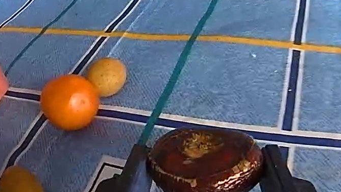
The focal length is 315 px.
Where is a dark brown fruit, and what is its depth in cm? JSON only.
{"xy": [205, 167], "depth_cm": 10.3}
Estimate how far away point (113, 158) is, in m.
0.17
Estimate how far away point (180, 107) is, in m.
0.19
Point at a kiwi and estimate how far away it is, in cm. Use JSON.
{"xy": [21, 191], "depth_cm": 13.1}
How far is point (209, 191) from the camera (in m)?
0.10
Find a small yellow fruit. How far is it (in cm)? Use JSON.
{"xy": [108, 76], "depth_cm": 19.4}
